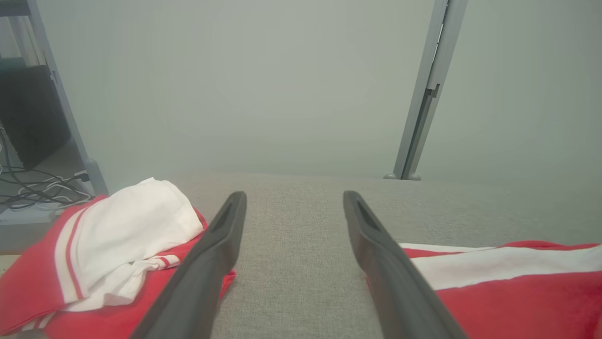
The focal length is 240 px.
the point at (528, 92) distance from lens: 62.0 centimetres
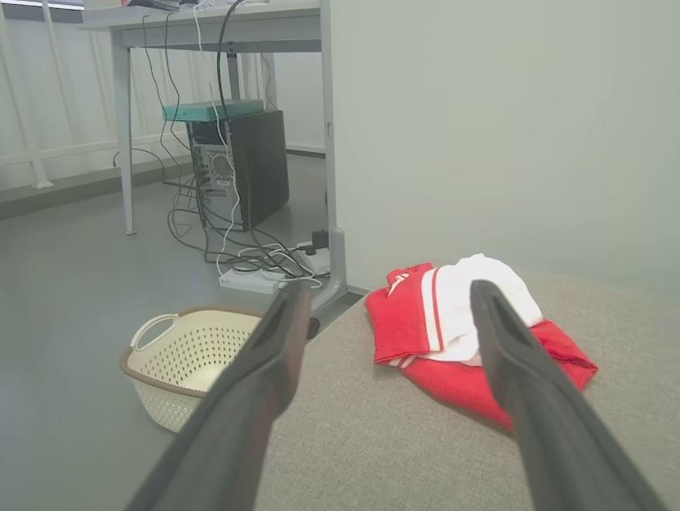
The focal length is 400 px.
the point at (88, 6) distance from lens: 127.3 centimetres
